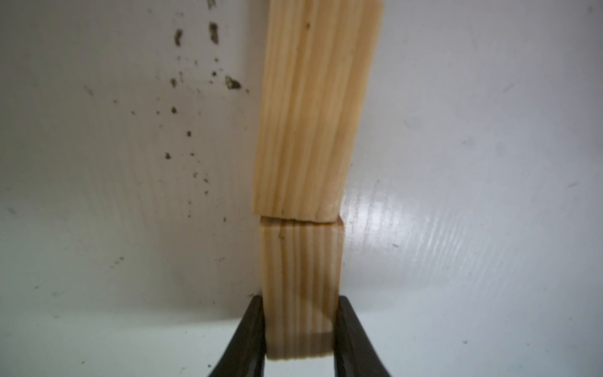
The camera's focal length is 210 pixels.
### alignment move for the wood block seen at (311, 124)?
1) right: 0.003 m, then down: 0.076 m
2) right: 0.003 m, then up: 0.076 m
2)

